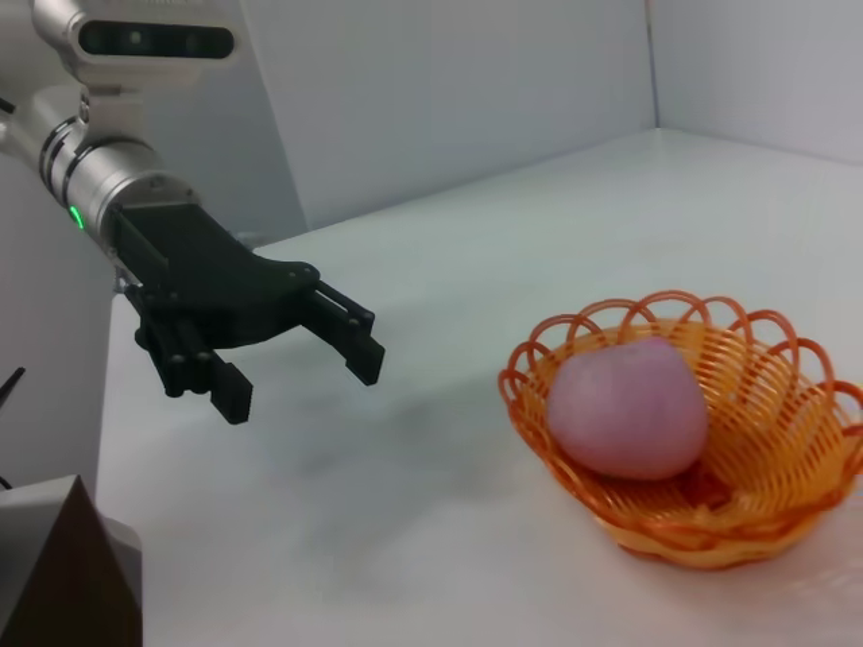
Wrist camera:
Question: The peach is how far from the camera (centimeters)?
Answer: The peach sits about 30.4 cm away.

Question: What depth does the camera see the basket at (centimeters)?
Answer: 30.1 cm from the camera.

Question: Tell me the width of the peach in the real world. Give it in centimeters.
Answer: Just about 6.0 cm.

